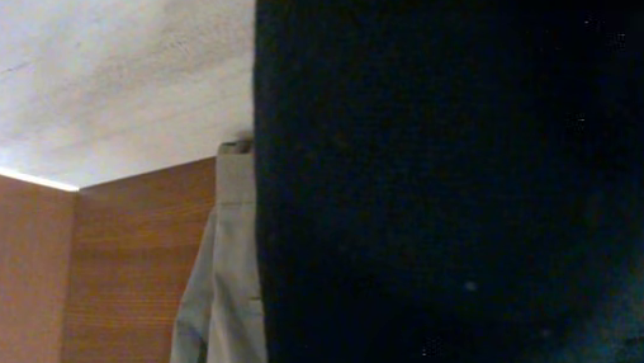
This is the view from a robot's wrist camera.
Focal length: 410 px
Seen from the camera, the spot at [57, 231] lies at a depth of forty-four centimetres.
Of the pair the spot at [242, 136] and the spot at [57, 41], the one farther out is the spot at [242, 136].
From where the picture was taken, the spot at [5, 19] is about twenty-two centimetres away.
